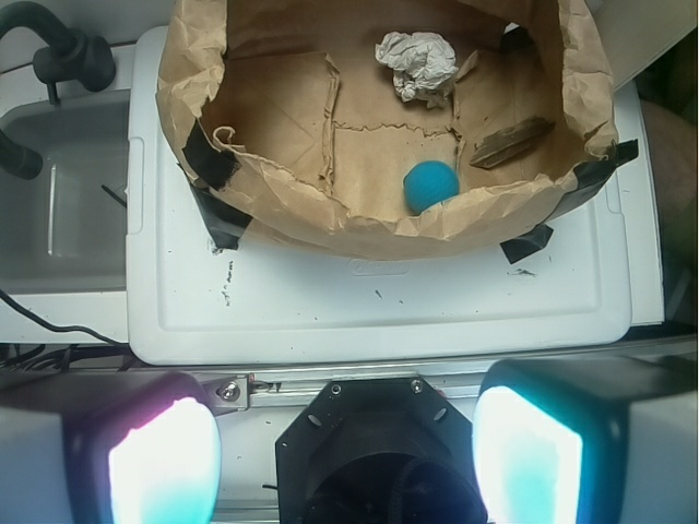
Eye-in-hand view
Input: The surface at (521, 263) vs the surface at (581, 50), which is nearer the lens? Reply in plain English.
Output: Going with the surface at (581, 50).
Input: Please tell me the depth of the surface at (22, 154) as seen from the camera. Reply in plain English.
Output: I'd estimate 24.0 centimetres.
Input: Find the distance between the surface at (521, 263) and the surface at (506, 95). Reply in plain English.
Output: About 14.1 centimetres, straight-line.
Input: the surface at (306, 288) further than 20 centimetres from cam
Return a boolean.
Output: True
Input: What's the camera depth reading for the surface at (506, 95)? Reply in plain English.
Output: I'd say 29.1 centimetres.
